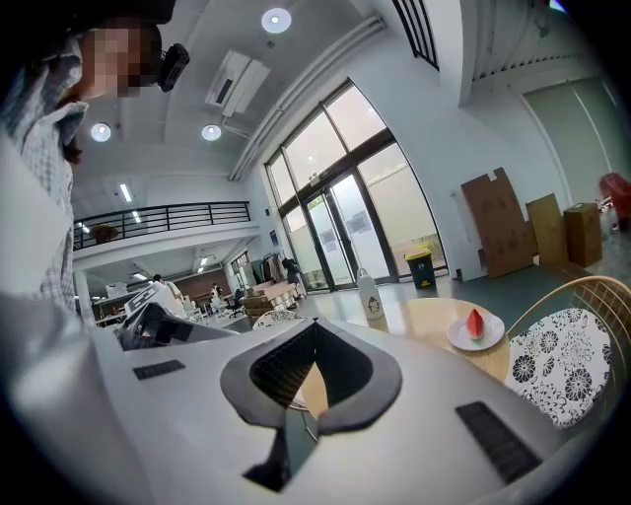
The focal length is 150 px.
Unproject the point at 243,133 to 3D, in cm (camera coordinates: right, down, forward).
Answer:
(-211.2, -331.3, 347.0)

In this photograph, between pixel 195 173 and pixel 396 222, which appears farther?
pixel 195 173

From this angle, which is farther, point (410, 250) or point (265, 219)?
point (265, 219)

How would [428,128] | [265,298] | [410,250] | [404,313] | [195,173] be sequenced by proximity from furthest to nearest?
[195,173] > [265,298] > [410,250] > [428,128] > [404,313]

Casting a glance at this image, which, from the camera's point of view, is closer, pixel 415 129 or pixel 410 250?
pixel 415 129

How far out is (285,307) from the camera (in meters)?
3.018

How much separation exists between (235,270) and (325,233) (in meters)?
5.347

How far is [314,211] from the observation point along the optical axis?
347.2 cm

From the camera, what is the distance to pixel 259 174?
416.3cm

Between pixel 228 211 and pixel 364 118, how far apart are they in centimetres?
444.6

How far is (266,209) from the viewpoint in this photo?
418.3cm

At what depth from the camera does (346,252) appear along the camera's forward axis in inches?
121.75

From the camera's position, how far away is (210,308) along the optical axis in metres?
6.049

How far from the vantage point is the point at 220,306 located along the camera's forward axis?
5872 millimetres

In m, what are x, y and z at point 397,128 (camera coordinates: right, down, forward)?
(1.249, -1.804, 1.740)

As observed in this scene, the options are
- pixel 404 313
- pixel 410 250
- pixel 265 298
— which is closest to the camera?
pixel 404 313

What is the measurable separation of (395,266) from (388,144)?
216.7 cm

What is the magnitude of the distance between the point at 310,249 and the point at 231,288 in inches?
220.40

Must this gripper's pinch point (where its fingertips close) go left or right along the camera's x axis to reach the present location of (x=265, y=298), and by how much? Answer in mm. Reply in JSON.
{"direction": "left", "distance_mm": 947}

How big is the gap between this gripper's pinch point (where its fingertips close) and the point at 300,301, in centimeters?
377.1

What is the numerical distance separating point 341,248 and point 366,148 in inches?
79.78

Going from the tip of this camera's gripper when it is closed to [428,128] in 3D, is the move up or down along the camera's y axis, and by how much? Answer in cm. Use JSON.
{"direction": "up", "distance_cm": 171.8}

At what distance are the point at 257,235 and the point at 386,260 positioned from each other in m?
3.917

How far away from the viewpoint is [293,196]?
375.0cm

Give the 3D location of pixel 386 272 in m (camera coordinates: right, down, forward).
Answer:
(1.346, 0.479, 2.638)

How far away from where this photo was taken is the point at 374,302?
0.531 m

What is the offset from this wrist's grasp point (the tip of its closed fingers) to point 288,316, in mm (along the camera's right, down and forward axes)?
(-145, 331, 677)
